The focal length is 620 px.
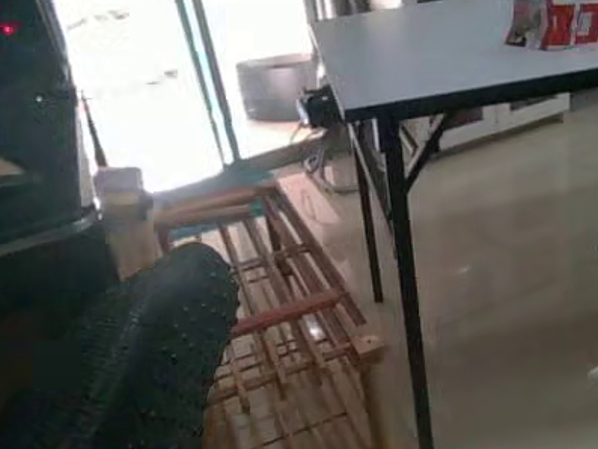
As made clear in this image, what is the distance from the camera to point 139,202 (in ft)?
3.973

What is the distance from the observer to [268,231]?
113.1 cm

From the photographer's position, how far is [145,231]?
106.7 cm

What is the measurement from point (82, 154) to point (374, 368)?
0.436m

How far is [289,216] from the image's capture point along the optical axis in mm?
1058

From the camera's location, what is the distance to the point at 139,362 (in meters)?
0.073

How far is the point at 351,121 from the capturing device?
2.462ft

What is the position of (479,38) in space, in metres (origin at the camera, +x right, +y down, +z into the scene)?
(0.285, -0.293, 0.935)

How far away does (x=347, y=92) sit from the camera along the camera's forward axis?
31.43 inches

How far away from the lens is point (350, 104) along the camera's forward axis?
75.5 cm

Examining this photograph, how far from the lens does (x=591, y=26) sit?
789mm

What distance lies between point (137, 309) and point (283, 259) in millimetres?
893

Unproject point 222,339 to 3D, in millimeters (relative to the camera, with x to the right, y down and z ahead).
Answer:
(-12, 18, 101)

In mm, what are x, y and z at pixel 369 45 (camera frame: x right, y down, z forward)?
(118, -294, 1001)
